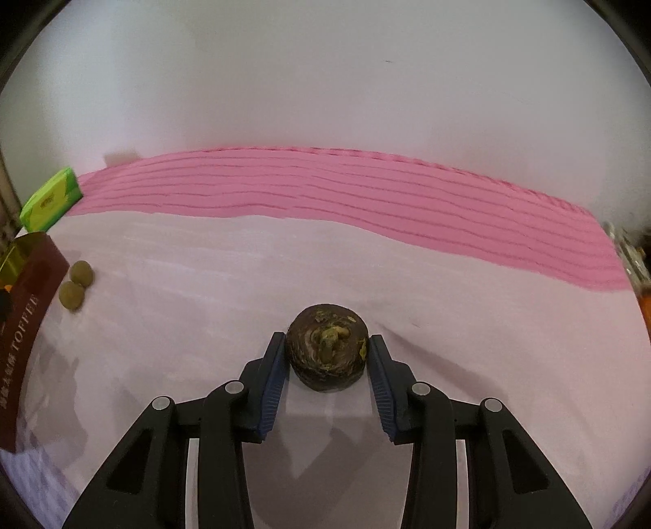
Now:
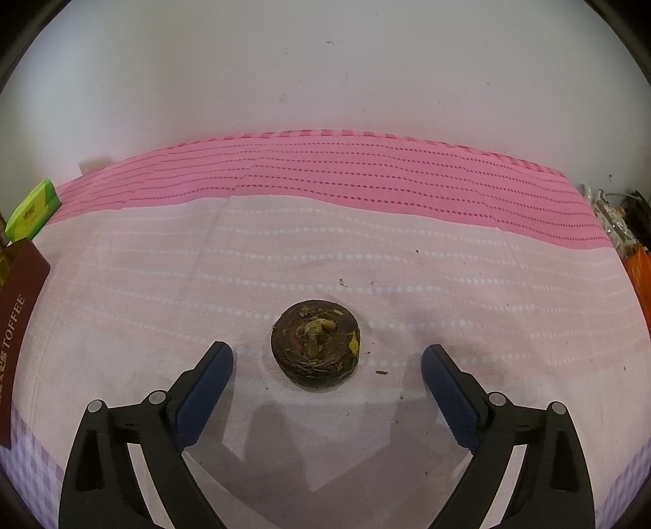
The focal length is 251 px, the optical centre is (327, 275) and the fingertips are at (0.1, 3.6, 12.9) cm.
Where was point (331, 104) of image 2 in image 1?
[384, 126]
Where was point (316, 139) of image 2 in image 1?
[367, 162]
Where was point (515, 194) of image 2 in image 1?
[551, 236]
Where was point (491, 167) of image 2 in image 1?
[531, 207]
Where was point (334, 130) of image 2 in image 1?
[384, 153]
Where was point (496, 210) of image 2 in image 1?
[534, 251]
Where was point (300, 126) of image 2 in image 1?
[348, 144]
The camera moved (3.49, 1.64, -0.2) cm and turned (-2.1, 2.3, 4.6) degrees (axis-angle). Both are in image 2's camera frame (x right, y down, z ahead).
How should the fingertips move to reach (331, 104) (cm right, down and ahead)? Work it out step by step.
In image 1: (384, 126)
Lens distortion: too large to triangulate
Depth by eye ≈ 24.9 cm
Right of the camera ≈ 0.5 cm
Down from the camera ≈ -20.5 cm
Offset = (right, down, depth) − fingertips = (0.5, -20.5, 24.9) − (0.1, 3.6, 12.9) = (0.4, -24.1, 12.0) cm
Would the fingertips close on that exact spot? no
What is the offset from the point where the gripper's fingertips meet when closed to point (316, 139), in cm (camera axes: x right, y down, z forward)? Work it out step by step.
In image 1: (367, 162)
Lens distortion: too large to triangulate
Depth by eye ≈ 25.3 cm
Right of the camera ≈ -1.2 cm
Down from the camera ≈ -15.4 cm
Offset = (right, down, depth) − fingertips = (-1.2, -15.4, 25.3) − (0.1, 3.6, 12.9) = (-1.3, -19.0, 12.4) cm
Would the fingertips close on that exact spot? no
